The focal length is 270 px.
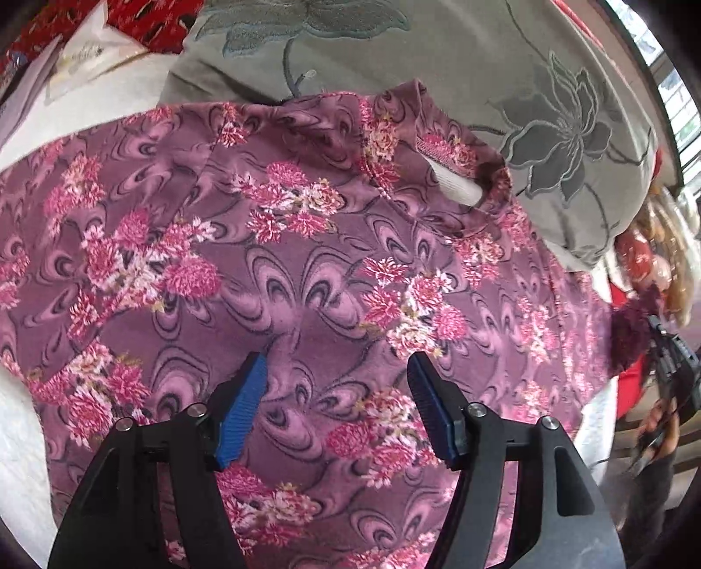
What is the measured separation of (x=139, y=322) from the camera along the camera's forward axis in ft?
0.312

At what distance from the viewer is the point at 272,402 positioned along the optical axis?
10.6cm

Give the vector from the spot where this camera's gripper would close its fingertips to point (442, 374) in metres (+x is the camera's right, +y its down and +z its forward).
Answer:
(0.059, 0.015, 0.010)

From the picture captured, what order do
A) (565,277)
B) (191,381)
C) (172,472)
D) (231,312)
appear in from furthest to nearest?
1. (565,277)
2. (231,312)
3. (191,381)
4. (172,472)

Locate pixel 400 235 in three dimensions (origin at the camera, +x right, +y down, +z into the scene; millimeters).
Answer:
(38, -32, 164)

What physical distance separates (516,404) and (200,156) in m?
0.281

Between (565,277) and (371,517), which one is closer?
(371,517)

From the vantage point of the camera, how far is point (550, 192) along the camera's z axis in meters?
0.217

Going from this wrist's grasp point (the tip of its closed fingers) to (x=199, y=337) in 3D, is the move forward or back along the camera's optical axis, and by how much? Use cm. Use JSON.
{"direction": "back", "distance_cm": 2.6}

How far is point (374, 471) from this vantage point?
0.362ft

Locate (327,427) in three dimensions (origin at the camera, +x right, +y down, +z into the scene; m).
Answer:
(-0.006, 0.064, 0.110)

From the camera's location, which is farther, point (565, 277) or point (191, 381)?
point (565, 277)

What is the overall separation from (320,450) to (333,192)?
141 millimetres

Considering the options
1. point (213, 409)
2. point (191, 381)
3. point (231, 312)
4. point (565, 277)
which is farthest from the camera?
point (565, 277)

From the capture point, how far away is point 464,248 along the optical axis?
18.0cm

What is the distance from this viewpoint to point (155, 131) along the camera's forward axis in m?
0.129

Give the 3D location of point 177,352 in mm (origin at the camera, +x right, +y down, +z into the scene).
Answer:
(-69, 28, 98)

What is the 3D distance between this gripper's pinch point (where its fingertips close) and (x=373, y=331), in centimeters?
2.2

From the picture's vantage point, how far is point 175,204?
0.124 metres

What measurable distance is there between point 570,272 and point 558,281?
0.066 m

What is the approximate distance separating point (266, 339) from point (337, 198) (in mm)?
94

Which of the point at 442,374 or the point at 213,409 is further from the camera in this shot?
the point at 442,374

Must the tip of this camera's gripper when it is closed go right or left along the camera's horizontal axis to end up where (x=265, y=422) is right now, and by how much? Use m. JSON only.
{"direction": "left", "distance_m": 0.032}

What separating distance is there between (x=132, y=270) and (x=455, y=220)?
0.661ft

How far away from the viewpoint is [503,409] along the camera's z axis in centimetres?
15.3

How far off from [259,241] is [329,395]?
0.084m

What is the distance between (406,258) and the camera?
159 millimetres
